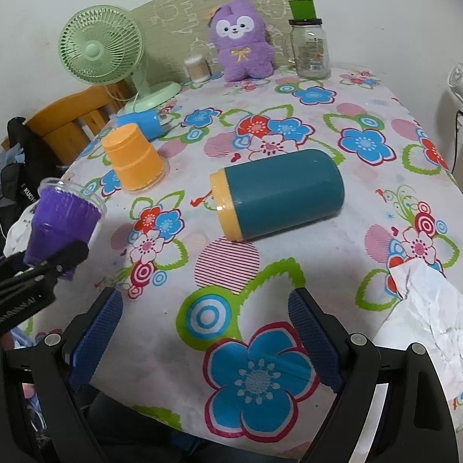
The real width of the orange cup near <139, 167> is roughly 5.9cm.
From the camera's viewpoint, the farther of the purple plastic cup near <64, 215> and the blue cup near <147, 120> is the blue cup.
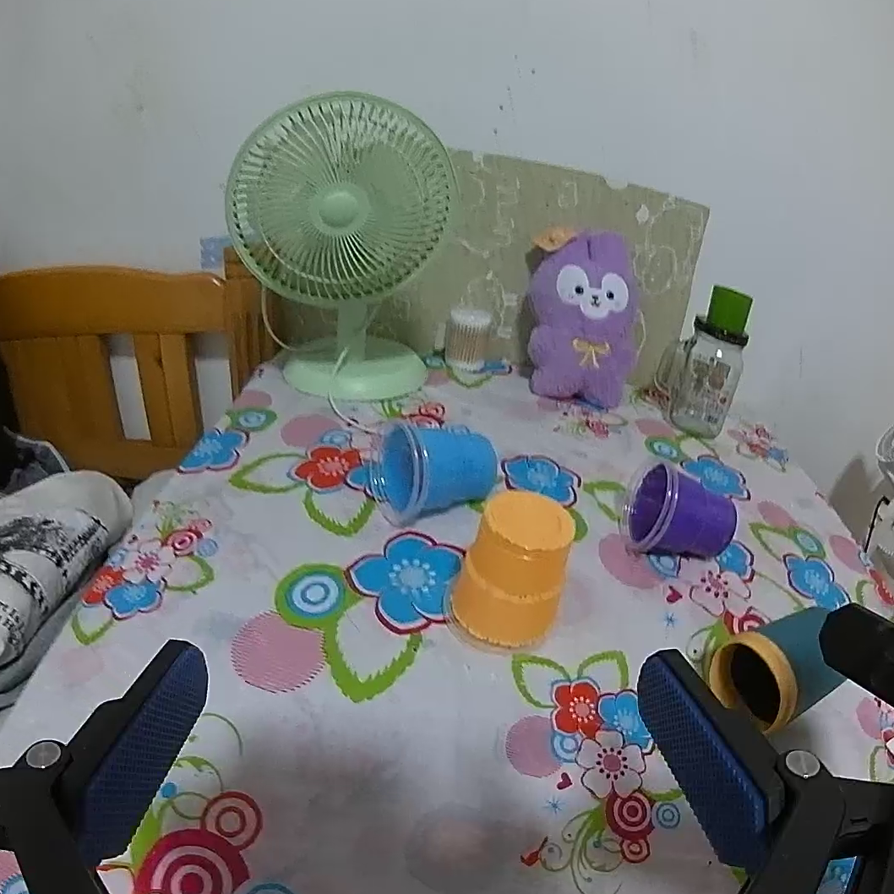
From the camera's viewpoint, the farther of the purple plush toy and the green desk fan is the purple plush toy.
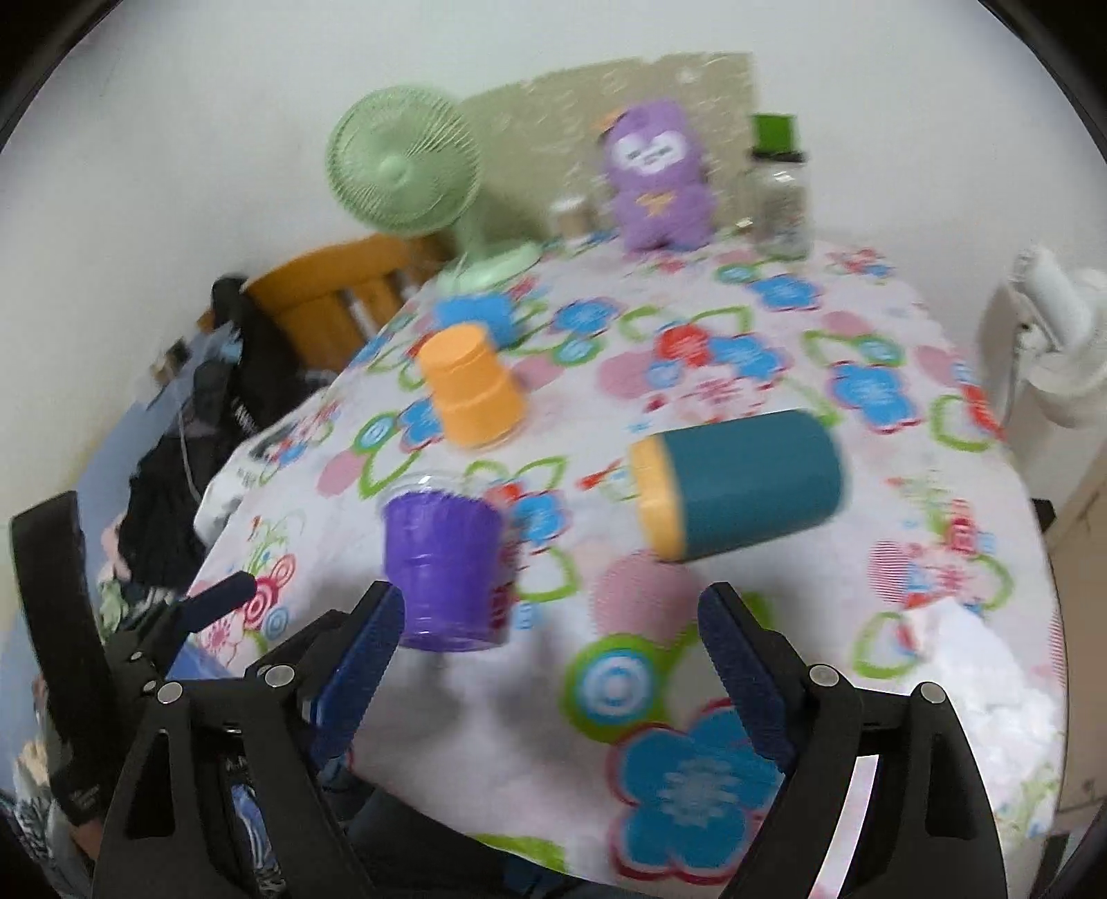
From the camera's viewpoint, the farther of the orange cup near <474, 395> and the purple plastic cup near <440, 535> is the orange cup.
